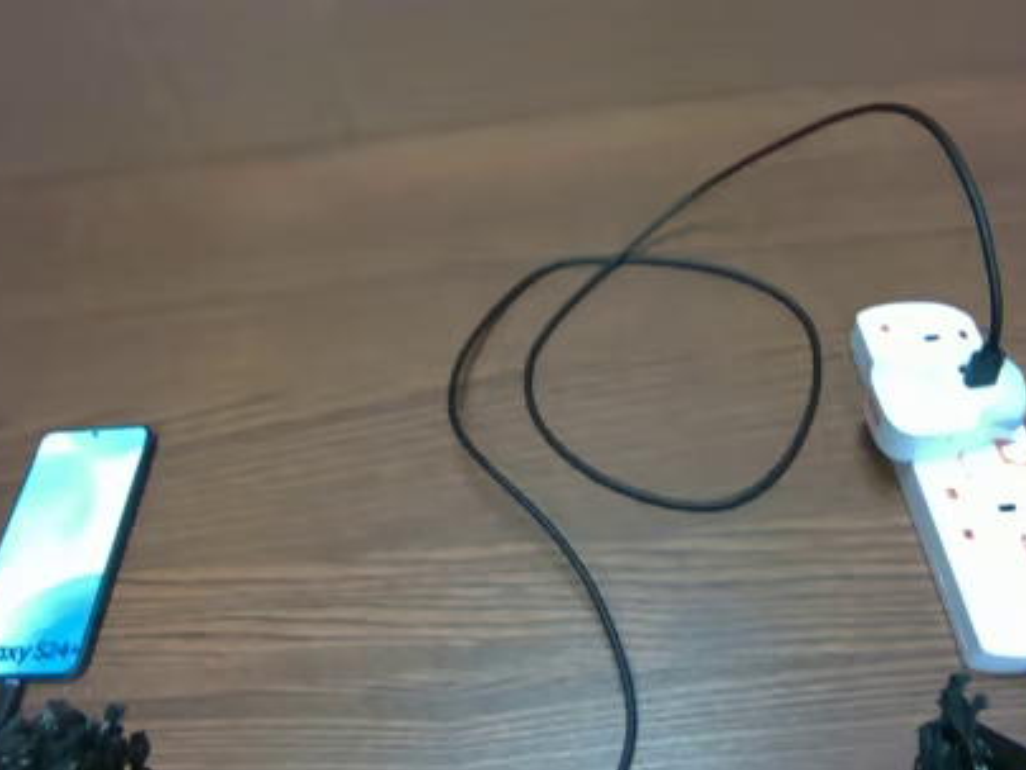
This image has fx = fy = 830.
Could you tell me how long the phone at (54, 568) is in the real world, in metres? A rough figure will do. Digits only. 0.16
